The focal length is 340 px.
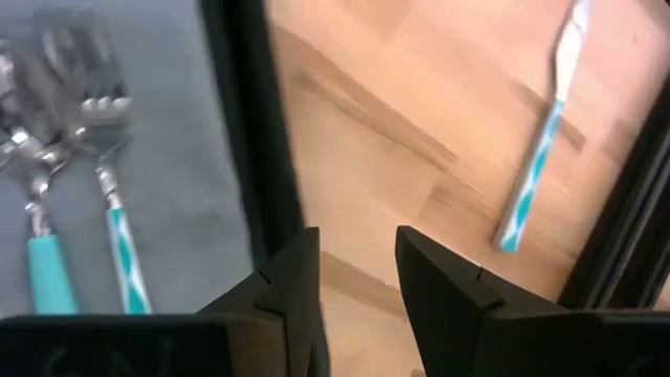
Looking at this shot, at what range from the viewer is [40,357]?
33 millimetres

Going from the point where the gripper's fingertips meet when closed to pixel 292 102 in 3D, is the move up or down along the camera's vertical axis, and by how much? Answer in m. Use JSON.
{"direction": "up", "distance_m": 0.070}

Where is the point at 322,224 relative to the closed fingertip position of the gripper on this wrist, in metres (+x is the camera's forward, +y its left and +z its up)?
(0.106, 0.018, -0.004)

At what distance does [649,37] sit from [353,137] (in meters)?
0.261

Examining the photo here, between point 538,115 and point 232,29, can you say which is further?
point 538,115

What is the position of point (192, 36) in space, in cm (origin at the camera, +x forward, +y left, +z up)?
(17.7, 7.5, 8.0)

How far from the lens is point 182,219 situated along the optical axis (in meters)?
0.180

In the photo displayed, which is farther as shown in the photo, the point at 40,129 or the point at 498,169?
the point at 498,169

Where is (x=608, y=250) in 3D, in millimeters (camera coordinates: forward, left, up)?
(269, -219, -50)

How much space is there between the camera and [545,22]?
0.811 ft

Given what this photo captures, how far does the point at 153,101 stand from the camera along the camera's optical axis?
6.88 inches

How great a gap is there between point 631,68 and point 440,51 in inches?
6.66

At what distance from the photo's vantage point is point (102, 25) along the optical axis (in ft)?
0.548

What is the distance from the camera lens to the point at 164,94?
176mm

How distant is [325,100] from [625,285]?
0.959 ft

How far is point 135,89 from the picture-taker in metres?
0.172

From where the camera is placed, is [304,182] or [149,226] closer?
[149,226]

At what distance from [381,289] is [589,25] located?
0.836 feet

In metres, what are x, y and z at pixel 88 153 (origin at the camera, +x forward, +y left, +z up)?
(0.166, 0.122, 0.017)

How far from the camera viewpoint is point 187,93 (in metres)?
0.178

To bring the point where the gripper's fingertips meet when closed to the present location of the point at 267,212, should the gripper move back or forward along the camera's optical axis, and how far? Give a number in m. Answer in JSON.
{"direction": "forward", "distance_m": 0.087}

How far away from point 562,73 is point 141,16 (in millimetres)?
283

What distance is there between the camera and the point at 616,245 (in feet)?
0.881

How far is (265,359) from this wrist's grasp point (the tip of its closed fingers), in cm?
6.8

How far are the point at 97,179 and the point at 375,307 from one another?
0.585 ft
